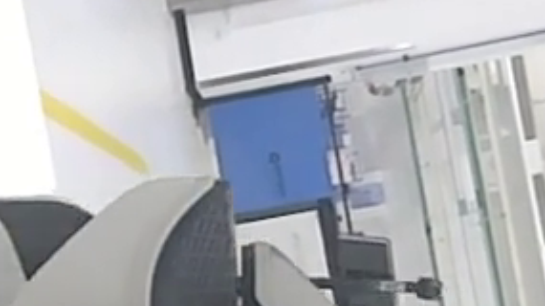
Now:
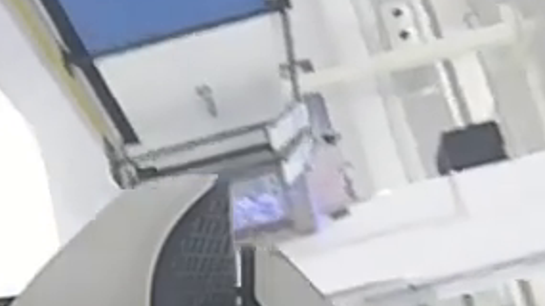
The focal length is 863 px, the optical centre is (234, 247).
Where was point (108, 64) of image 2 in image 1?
out of view
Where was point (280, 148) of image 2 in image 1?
out of view
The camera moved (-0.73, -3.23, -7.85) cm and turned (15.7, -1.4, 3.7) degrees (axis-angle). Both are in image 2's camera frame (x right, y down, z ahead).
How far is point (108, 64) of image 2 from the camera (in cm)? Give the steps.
Match in image 1: out of view, so can't triangulate
Estimated depth ≈ 340.2 cm
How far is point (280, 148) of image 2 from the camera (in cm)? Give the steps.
Match in image 1: out of view, so can't triangulate
Estimated depth ≈ 369.0 cm
